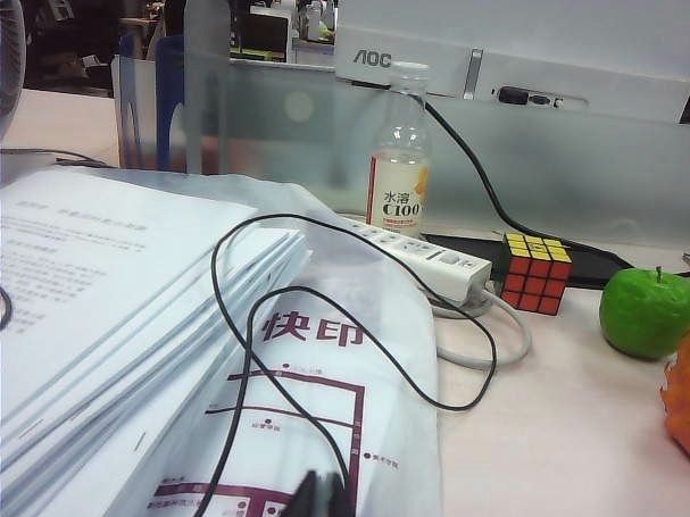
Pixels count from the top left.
[INFO] left/right shift for the white power strip at [426, 258] (inches): 2.2 right
[INFO] left/right shift for the coloured cube at [534, 273] (inches): 6.2 right
[INFO] left/right shift for the green apple at [649, 313] (inches): 9.2 right
[INFO] the green apple at [649, 313] depth value (inches): 16.8
